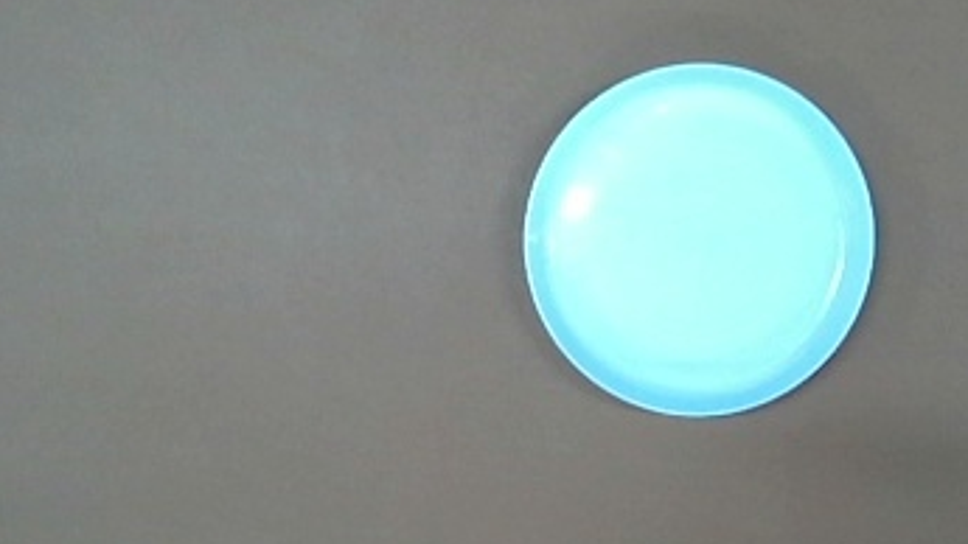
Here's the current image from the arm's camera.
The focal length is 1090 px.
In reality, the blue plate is 186 mm wide.
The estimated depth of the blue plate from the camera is 588 mm.
